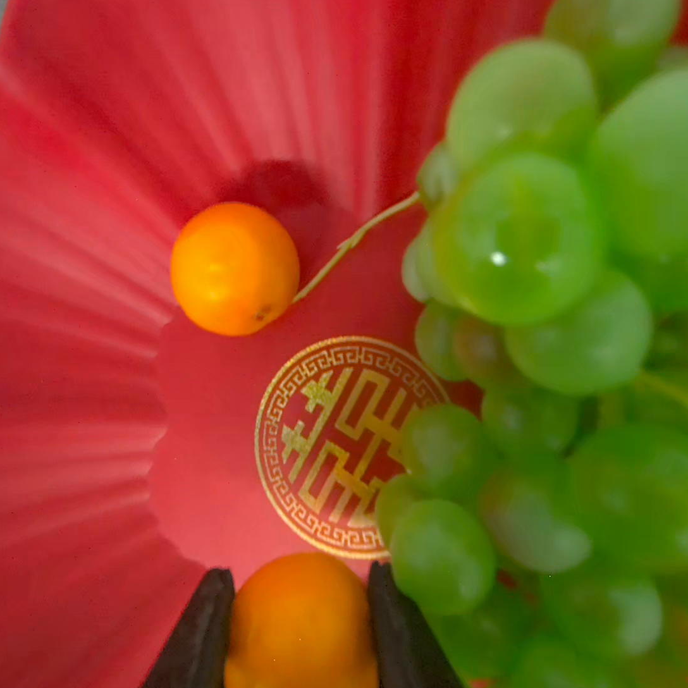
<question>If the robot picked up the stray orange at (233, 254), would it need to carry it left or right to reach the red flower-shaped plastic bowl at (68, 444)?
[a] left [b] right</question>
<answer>[a] left</answer>
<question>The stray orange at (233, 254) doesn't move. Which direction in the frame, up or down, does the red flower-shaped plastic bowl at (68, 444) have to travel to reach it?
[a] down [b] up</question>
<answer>[b] up</answer>
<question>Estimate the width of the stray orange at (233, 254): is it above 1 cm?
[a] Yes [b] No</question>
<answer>[a] Yes</answer>
